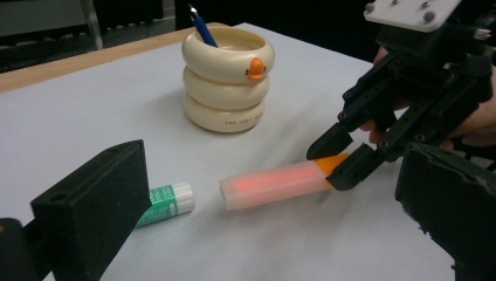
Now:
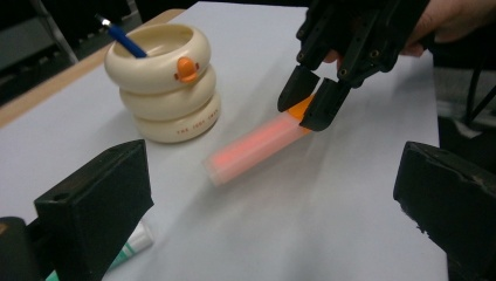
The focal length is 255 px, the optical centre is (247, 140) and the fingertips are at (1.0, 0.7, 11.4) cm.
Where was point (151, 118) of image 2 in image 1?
[202, 102]
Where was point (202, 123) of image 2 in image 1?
[248, 121]
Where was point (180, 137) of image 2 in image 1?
[224, 128]
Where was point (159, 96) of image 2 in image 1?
[217, 85]
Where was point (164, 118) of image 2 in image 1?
[213, 106]
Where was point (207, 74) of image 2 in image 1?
[264, 81]
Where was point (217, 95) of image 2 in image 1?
[263, 103]
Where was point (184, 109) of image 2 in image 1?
[234, 103]
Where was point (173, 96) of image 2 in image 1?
[229, 89]
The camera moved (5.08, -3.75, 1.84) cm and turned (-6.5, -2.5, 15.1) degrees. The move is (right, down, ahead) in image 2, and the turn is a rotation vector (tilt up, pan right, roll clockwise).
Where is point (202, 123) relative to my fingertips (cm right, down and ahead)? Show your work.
In image 1: (248, 121)
Lens distortion: small
Corrected for the turn = (248, 121) rotated by (6.5, 2.5, -15.1) degrees = (250, 91)
Shift in x = 250 - 202 = 48 px
Pixels from centre = 250 - 247 = 3 px
Depth = (focal length * move right - pixels from centre * move ahead) / shift = (255 * 5.08 - 3 * 1.84) / 48 = (1295.4 - 5.52) / 48 = 1289.88 / 48 = 26.9 cm
Right of the camera = (x - centre x) * depth / focal length = (202 - 247) * 26.9 / 255 = -4.7 cm
Down from the camera = (y - centre y) * depth / focal length = (123 - 140) * 26.9 / 255 = -1.8 cm
From the fingertips = (right, down, depth) - fingertips = (-4.7, -1.8, 26.9) - (1.0, 0.7, 11.4) = (-5.7, -2.5, 15.5) cm
Between the fingers? no
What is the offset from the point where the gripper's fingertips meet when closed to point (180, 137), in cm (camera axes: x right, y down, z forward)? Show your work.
In image 1: (224, 128)
Lens distortion: small
Corrected for the turn = (224, 128) rotated by (6.5, 2.5, -15.1) degrees = (229, 104)
Shift in x = 229 - 180 = 49 px
Pixels from centre = 229 - 247 = -18 px
Depth = (focal length * move right - pixels from centre * move ahead) / shift = (255 * 5.08 - (-18) * 1.84) / 49 = (1295.4 - (-33.12)) / 49 = 1328.52 / 49 = 27.1 cm
Right of the camera = (x - centre x) * depth / focal length = (180 - 247) * 27.1 / 255 = -7.1 cm
Down from the camera = (y - centre y) * depth / focal length = (137 - 140) * 27.1 / 255 = -0.3 cm
From the fingertips = (right, down, depth) - fingertips = (-7.1, -0.3, 27.1) - (1.0, 0.7, 11.4) = (-8.1, -1.0, 15.7) cm
Between the fingers? no
